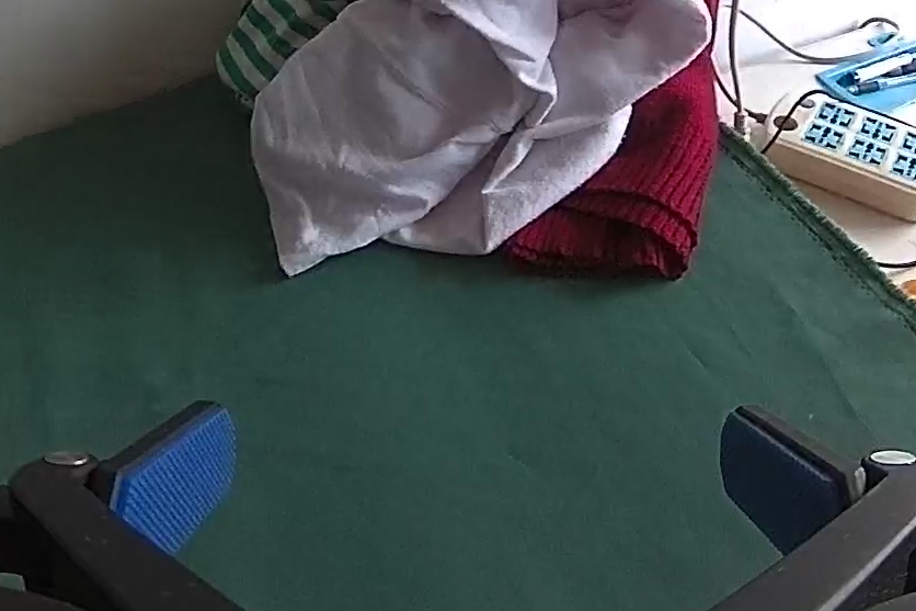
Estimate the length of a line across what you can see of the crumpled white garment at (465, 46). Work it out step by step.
Actual size ≈ 23.6 cm
Edges: (278, 67), (709, 19)
Size in pixels = √((709 − 278)² + (67 − 19)²) = 434 px
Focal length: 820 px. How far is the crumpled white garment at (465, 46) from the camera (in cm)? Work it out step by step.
Distance = focal length × actual size / size in pixels = 820 × 23.6 / 434 = 44.6 cm
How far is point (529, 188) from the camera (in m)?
0.423
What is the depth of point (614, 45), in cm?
43.3
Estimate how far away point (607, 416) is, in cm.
35.3
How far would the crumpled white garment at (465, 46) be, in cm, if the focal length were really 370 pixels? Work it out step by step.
Distance = focal length × actual size / size in pixels = 370 × 23.6 / 434 = 20.1 cm
